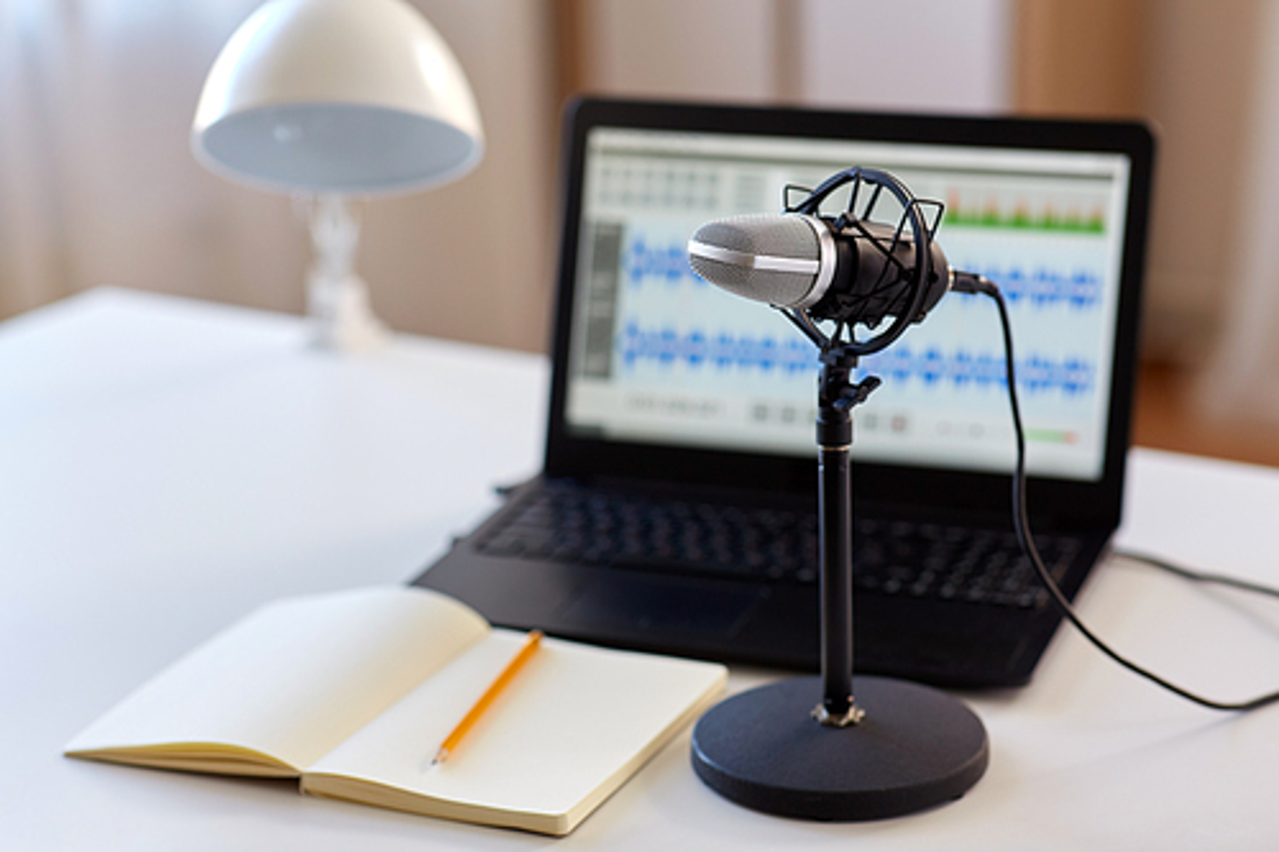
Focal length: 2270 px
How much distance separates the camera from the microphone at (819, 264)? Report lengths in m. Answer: 1.014 meters
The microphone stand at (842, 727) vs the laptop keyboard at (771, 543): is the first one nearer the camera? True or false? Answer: true
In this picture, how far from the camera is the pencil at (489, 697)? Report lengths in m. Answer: 1.149 meters
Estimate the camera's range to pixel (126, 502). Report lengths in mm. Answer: 1482 millimeters
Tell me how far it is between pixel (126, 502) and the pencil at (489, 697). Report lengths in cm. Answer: 43.1 centimeters
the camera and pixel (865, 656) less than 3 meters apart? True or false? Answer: true
